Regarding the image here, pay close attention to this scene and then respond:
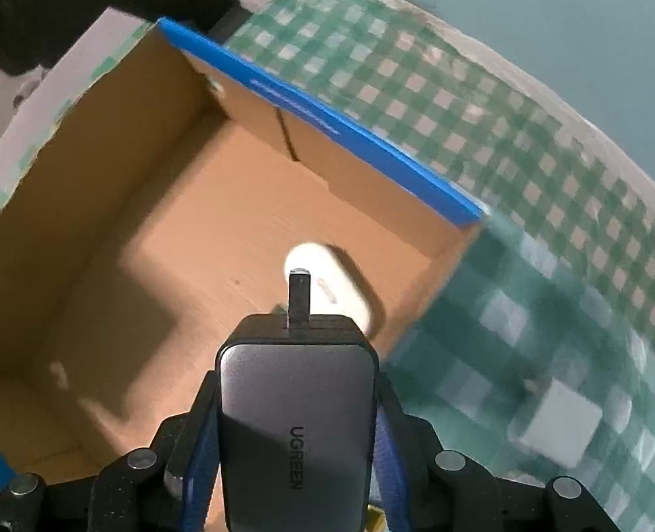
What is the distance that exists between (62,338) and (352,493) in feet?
0.96

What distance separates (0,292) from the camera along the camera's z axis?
0.710 ft

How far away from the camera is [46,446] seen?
0.23m

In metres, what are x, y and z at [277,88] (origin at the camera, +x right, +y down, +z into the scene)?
(-0.024, -0.092, 0.194)

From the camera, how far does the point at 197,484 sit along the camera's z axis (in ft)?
0.23

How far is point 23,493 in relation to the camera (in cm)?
5.3

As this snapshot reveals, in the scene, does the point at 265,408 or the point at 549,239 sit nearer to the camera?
the point at 265,408

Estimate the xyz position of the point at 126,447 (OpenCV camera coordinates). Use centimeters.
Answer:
(-15.6, 14.2, 26.7)

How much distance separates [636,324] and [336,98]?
2.280 feet

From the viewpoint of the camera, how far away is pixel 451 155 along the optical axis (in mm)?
648

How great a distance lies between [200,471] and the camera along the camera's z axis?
0.07 meters

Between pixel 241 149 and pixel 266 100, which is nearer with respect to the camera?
pixel 266 100

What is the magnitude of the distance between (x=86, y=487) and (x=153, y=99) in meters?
0.26

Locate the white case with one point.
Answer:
(340,285)

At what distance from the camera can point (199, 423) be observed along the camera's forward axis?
85mm

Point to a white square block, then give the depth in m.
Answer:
(563,422), 0.232 m

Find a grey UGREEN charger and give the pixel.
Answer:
(296,435)

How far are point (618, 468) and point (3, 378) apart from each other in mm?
532

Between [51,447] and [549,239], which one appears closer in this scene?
[51,447]

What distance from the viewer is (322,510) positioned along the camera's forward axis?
0.320 ft
